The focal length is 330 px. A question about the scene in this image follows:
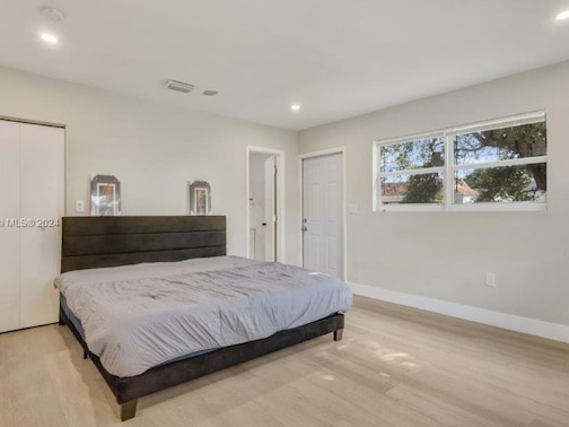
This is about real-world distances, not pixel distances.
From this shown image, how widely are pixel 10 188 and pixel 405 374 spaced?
3.88 metres

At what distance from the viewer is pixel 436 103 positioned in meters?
3.99

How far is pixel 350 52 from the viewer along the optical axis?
2.93 meters

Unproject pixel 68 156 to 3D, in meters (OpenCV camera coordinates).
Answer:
(-2.30, -0.60, 3.43)

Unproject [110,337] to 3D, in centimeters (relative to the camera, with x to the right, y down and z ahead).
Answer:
(-97, 69, 178)

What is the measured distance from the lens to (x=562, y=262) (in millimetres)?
3087

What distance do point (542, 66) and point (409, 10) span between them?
1792mm

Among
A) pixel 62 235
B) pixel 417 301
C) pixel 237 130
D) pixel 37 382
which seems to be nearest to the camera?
pixel 37 382

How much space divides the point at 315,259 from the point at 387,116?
7.96 feet

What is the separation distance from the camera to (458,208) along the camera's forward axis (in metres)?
3.85

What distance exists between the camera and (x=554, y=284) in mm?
3121

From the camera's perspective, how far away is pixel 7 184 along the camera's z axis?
10.1 feet

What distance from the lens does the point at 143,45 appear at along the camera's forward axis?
2744 millimetres

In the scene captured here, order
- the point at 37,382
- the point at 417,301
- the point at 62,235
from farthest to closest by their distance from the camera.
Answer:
the point at 417,301
the point at 62,235
the point at 37,382

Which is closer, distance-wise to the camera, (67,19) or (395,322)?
(67,19)

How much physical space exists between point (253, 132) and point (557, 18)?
3600mm

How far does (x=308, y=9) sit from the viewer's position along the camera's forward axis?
2315 millimetres

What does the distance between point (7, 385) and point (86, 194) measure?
6.50 ft

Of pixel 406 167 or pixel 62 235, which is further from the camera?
pixel 406 167

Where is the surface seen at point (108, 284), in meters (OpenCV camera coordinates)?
(-1.44, 0.58, 2.62)

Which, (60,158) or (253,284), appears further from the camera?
(60,158)

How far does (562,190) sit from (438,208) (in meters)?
1.15

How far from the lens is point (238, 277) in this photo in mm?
2969
